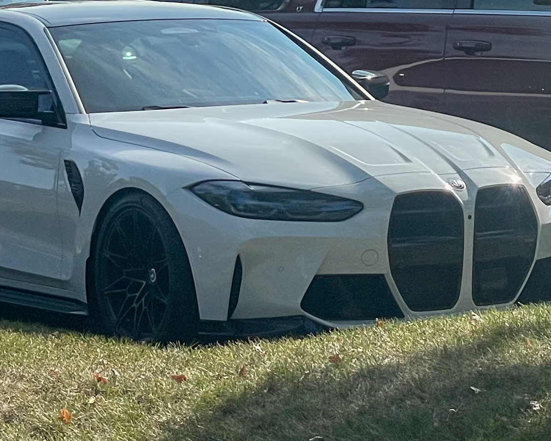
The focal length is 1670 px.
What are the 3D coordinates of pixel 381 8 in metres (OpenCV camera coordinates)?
(0.64, -1.28, 10.08)

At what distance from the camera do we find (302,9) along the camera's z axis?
10524mm

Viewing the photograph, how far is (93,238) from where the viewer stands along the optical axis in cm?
739

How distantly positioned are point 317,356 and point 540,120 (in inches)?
123

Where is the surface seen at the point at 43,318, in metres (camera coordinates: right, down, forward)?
(-1.19, 0.50, 8.52)

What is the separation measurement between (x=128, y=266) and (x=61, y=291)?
587 mm

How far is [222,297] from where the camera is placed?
6884mm

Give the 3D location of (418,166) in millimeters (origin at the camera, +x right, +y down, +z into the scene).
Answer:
(611, -234, 7207)

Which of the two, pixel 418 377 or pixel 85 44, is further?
pixel 85 44

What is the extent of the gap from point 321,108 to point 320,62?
792 millimetres

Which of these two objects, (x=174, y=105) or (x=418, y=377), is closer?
(x=418, y=377)

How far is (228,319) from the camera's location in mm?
6926

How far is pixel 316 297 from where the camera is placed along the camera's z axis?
274 inches

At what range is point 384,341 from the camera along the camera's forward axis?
6.55 meters

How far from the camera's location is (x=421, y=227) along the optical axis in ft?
23.2

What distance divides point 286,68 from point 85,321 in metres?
1.65

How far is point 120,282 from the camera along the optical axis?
727cm

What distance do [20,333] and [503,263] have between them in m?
2.16

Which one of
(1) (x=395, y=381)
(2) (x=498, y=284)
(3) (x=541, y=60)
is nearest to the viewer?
(1) (x=395, y=381)

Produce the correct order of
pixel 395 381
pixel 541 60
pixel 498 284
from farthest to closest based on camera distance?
1. pixel 541 60
2. pixel 498 284
3. pixel 395 381

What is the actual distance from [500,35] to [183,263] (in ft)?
10.4

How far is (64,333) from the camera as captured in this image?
7.53 m

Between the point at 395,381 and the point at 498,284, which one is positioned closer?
the point at 395,381
